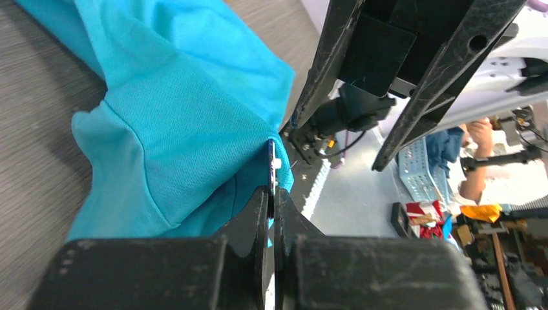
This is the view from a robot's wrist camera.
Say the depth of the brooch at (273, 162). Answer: 14.0 centimeters
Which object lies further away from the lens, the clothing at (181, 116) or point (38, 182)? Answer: point (38, 182)
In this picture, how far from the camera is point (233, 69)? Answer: 41.4 centimeters
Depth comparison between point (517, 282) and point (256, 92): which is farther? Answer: point (517, 282)
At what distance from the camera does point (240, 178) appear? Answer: 17.2 centimeters
